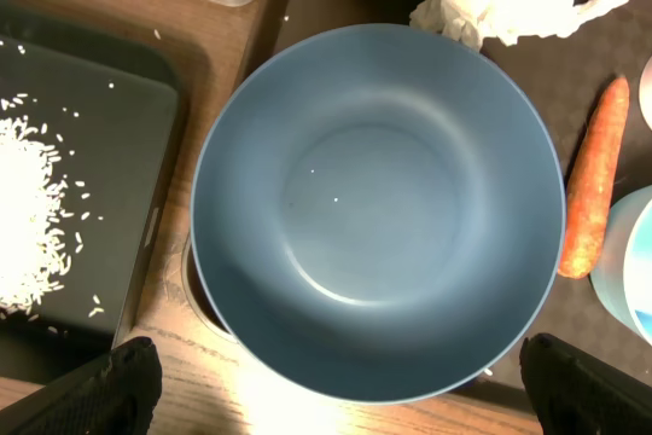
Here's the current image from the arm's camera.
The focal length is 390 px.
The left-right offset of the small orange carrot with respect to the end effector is 16 centimetres to the right.
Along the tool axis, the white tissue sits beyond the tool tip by 19 centimetres.
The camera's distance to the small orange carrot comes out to 24 centimetres.
